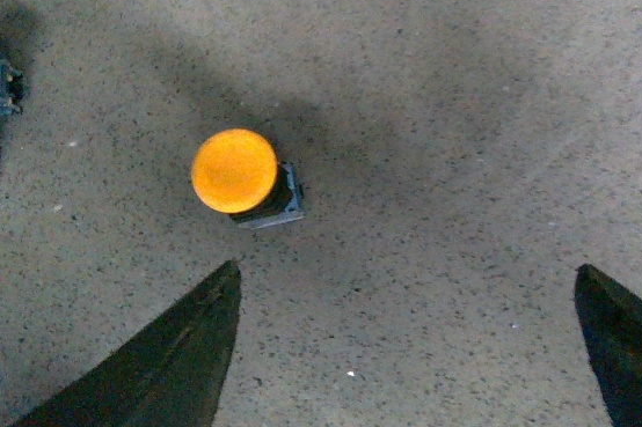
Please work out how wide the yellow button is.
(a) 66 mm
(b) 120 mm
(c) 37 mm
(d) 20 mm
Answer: c
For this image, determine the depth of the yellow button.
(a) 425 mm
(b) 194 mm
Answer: b
